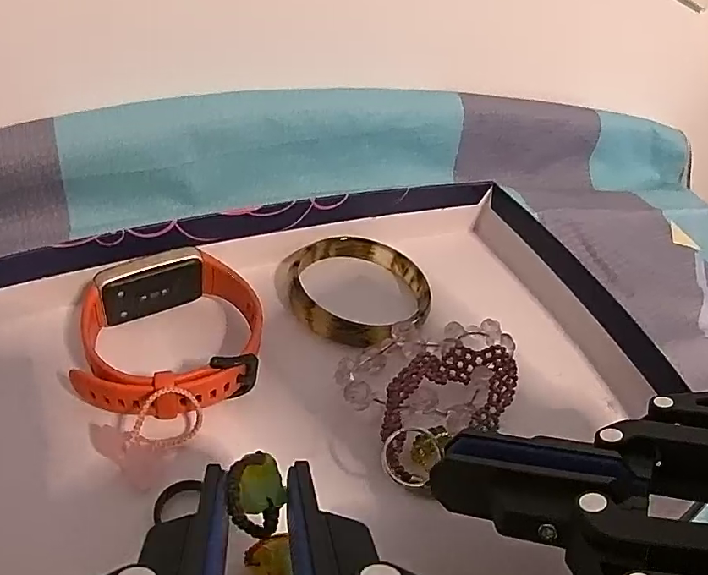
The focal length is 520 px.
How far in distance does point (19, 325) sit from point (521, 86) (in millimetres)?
373

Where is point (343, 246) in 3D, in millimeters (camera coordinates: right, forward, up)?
(-5, 241, 19)

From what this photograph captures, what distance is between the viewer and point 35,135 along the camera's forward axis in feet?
0.71

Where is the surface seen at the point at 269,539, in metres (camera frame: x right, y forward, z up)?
(-0.021, 0.125, -0.067)

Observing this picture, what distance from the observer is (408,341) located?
0.19 metres

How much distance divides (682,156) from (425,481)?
545mm

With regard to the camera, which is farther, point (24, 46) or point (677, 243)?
point (677, 243)

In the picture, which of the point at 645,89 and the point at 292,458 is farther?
the point at 645,89

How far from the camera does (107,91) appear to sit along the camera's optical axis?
0.24m

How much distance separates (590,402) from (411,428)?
96mm

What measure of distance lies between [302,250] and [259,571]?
0.14m

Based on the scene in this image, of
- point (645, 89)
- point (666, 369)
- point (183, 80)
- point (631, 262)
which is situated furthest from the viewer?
point (645, 89)

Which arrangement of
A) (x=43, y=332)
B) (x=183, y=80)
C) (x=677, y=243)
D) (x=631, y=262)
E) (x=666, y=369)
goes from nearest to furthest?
(x=43, y=332) < (x=666, y=369) < (x=183, y=80) < (x=631, y=262) < (x=677, y=243)

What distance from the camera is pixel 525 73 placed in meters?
0.37

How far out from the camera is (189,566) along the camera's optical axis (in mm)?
76

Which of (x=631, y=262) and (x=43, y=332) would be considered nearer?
(x=43, y=332)

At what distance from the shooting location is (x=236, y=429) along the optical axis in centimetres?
16.4

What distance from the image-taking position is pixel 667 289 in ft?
0.97

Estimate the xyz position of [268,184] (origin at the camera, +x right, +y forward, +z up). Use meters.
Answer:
(-0.048, 0.295, 0.060)

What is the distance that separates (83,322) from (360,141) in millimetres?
205

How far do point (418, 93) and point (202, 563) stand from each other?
0.31 m

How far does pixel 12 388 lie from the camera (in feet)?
0.50

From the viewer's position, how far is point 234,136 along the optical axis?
0.27 m
